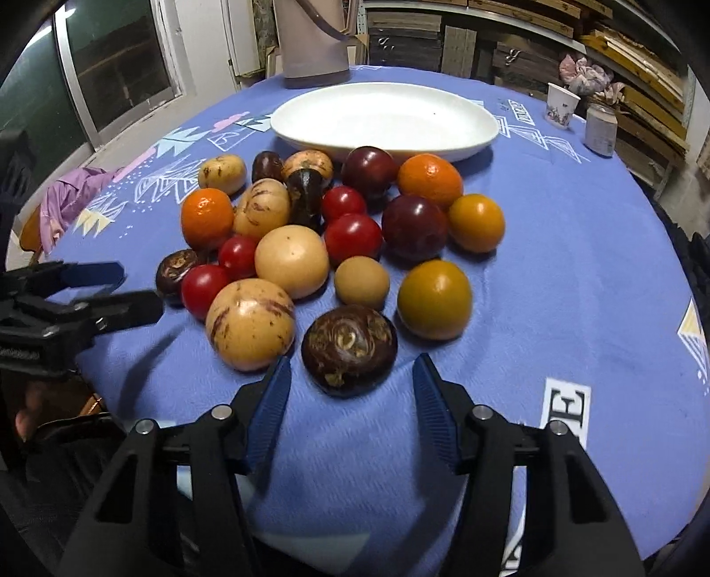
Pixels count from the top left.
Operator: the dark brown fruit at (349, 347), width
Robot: 1.6 inches
